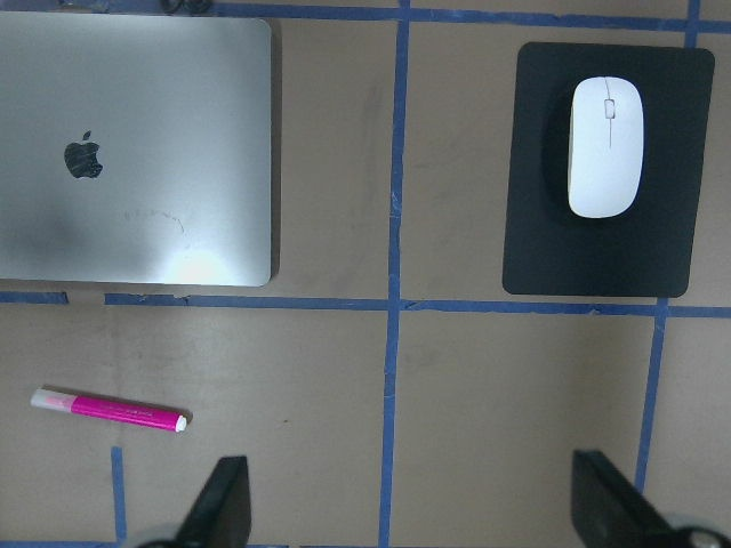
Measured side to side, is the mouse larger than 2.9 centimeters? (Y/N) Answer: Y
